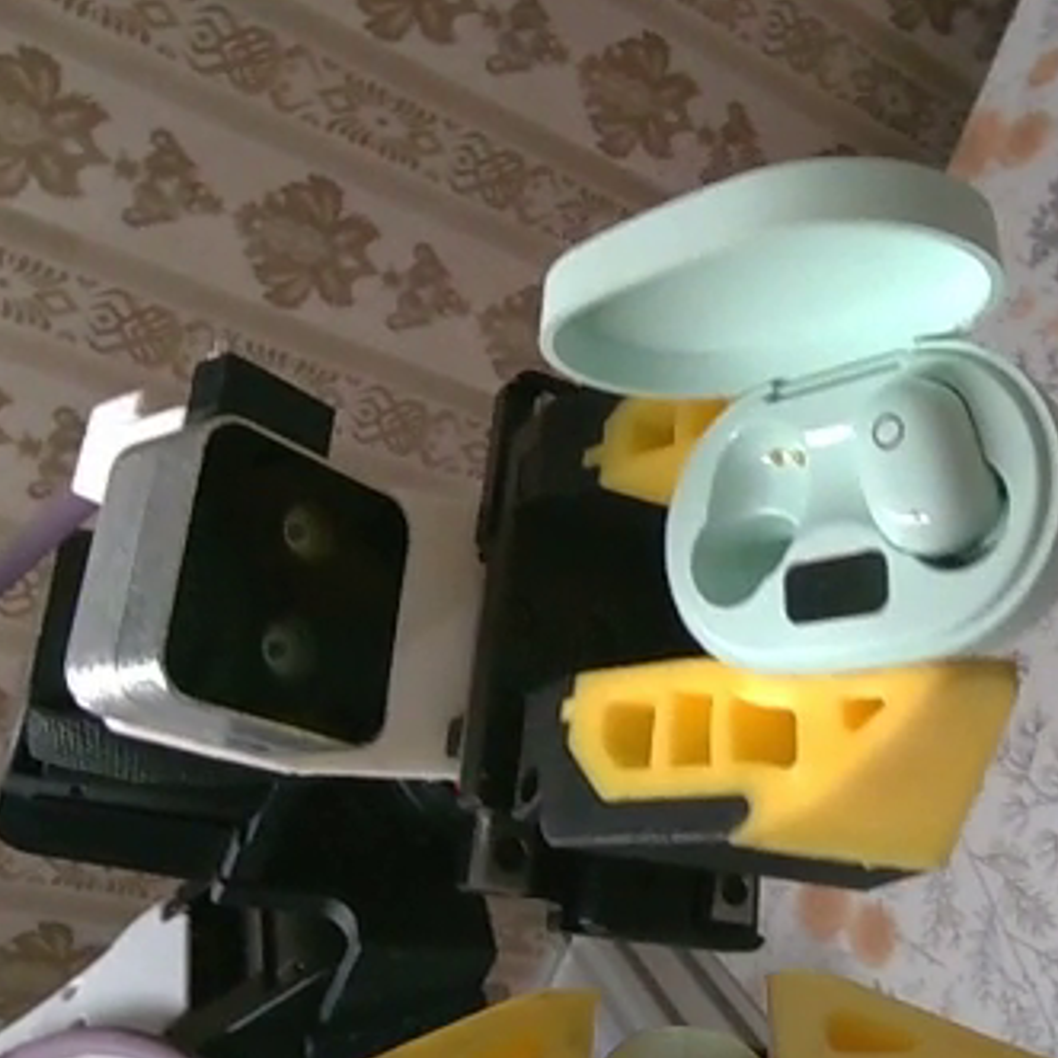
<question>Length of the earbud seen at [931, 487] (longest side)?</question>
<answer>2.2 centimeters.</answer>
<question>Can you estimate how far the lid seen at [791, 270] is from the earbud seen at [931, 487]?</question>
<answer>3.0 centimeters.</answer>
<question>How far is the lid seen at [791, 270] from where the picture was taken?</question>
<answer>13.9 centimeters.</answer>
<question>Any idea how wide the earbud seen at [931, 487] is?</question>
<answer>1.4 centimeters.</answer>
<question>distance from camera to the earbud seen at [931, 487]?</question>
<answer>14.4 centimeters.</answer>
